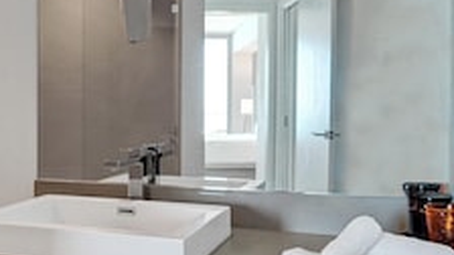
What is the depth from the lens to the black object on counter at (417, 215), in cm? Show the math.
Edge pixels: (426, 181), (426, 238)
Real span across the view ≈ 14.5 cm
Span in pixels = 238 − 181 = 57 px
Focal length ≈ 600 px
Depth = focal length × real span / span in pixels = 600 × 14.5 / 57 = 152.6 cm
